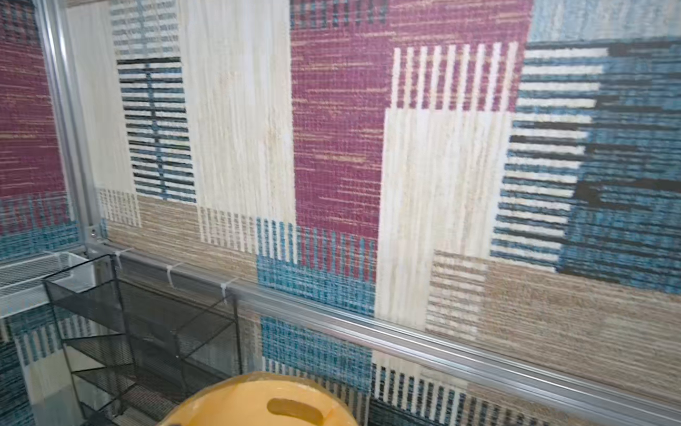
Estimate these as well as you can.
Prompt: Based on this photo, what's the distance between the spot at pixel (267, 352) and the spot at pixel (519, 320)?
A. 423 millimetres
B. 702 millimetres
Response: A

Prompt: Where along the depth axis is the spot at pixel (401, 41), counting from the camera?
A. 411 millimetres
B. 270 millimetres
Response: A

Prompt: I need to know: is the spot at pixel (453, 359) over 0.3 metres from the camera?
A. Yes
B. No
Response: A

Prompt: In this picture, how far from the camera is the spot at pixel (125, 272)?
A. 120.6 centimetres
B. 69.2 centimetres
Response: B

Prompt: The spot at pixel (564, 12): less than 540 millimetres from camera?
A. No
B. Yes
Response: B

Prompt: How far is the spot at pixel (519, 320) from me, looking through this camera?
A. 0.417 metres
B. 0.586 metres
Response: A

